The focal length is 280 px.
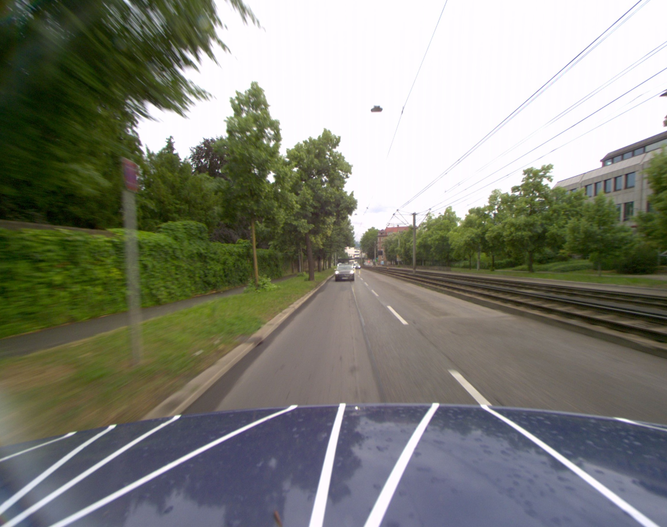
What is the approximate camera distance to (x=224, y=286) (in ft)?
54.7

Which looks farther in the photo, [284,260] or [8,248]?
[284,260]

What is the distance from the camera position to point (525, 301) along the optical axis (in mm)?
10470

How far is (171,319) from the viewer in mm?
8095

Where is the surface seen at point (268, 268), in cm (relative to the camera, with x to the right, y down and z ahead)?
(-595, 50, 2600)

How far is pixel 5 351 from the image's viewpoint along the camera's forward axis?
5.61 metres

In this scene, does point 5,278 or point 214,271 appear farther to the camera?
point 214,271

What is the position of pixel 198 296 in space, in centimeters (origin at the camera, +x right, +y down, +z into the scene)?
(-649, 162, 1353)

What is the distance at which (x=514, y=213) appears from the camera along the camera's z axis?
3051 cm

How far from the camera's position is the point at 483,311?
881cm

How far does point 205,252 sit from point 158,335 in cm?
911

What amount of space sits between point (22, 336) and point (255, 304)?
17.9 ft

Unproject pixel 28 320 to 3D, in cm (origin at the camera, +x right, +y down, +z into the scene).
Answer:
(-704, 132, 665)

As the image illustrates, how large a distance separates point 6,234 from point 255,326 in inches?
231

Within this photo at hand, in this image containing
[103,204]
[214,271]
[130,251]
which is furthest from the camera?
[103,204]

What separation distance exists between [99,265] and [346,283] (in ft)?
52.3

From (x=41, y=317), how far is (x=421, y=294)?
518 inches

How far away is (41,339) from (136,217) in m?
13.8

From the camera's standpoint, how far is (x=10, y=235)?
6557 millimetres

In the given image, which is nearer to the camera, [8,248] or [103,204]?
[8,248]

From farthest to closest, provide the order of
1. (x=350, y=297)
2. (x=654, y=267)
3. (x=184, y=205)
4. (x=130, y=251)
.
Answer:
(x=654, y=267) > (x=184, y=205) > (x=350, y=297) > (x=130, y=251)

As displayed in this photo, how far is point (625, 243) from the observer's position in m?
20.7

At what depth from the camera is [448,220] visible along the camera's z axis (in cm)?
5323
